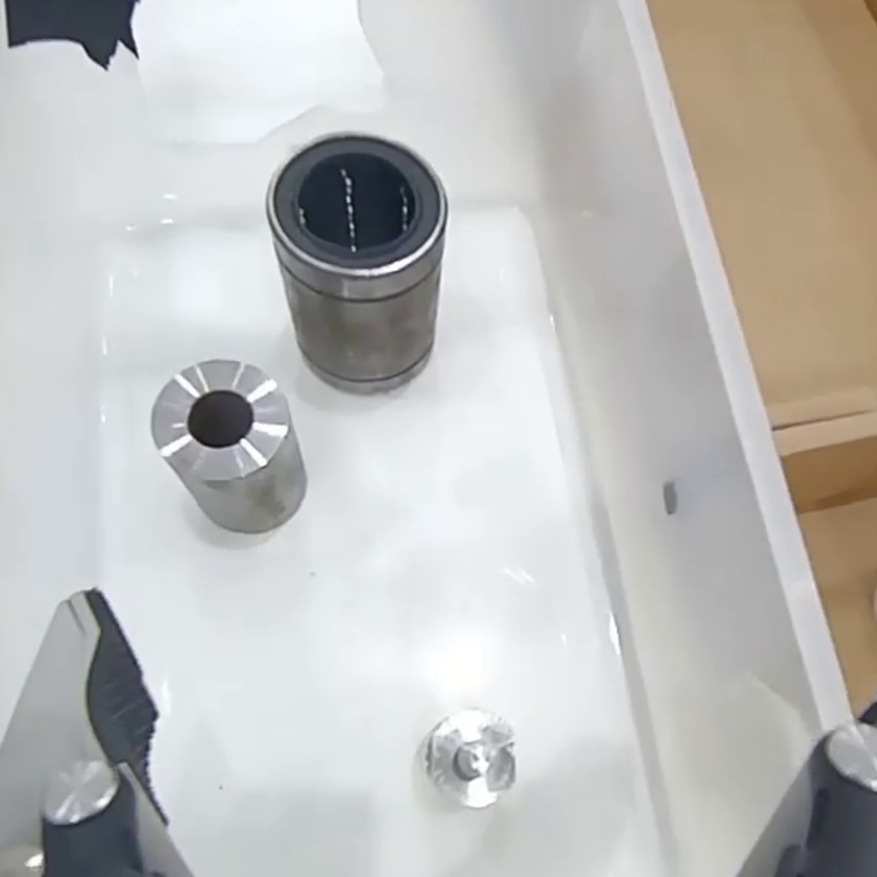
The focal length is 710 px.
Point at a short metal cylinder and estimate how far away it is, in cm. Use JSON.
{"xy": [228, 443], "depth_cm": 21.0}
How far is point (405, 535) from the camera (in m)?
0.249
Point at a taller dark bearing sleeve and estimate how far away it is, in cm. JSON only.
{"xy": [360, 266], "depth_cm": 19.5}
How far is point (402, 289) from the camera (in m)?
0.205
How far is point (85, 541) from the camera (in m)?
0.229
